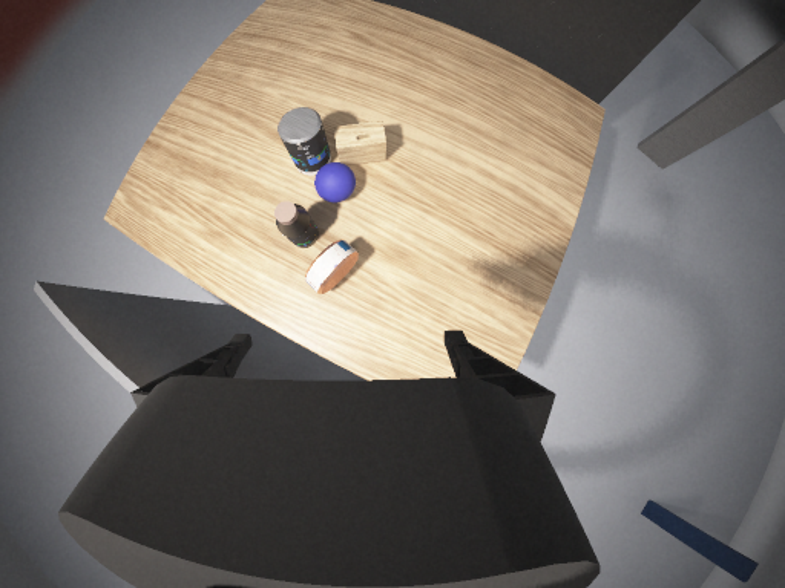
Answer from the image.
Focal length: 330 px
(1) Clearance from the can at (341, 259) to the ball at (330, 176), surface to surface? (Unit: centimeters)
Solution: 6.9 cm
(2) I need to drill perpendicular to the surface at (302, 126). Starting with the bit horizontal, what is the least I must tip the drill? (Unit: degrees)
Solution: 90 deg
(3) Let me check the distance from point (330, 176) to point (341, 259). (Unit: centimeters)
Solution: 13.4 cm
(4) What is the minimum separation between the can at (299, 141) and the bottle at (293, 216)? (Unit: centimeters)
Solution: 8.1 cm
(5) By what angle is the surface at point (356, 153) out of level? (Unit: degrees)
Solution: 89 deg
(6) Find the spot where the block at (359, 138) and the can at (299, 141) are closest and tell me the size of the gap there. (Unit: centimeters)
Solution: 1.4 cm
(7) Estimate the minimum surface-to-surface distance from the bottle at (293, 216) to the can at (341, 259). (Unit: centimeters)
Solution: 4.1 cm
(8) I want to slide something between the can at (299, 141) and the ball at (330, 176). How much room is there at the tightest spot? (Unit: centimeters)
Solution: 1.0 cm
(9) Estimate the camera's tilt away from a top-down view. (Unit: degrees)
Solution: 5 deg
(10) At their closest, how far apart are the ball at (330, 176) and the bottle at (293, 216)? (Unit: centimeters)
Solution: 3.7 cm
